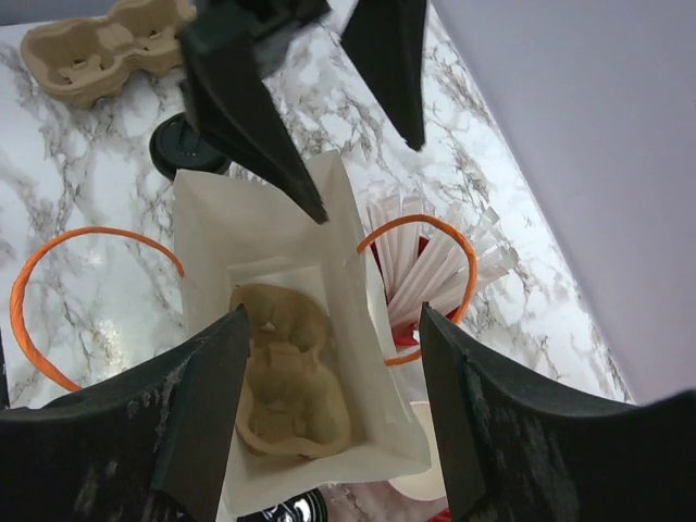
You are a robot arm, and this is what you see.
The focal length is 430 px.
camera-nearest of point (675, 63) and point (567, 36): point (675, 63)
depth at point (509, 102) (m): 0.654
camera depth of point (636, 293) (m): 0.530
